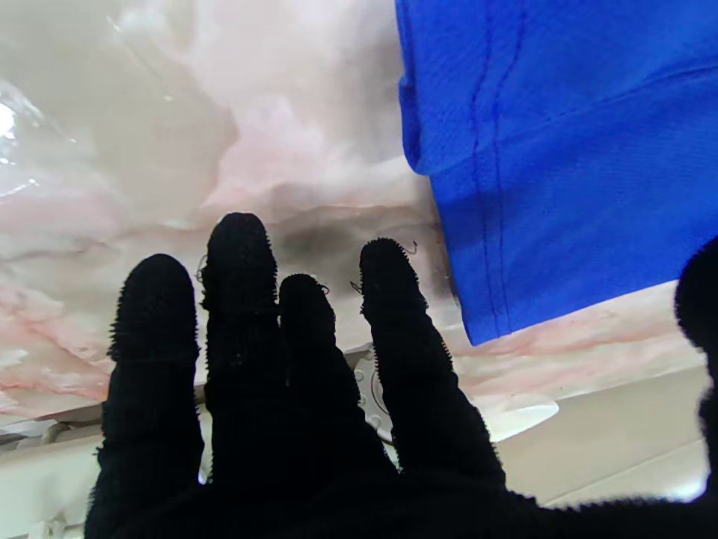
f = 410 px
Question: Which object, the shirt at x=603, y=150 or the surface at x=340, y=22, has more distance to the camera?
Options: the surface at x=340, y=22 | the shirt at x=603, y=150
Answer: the shirt at x=603, y=150

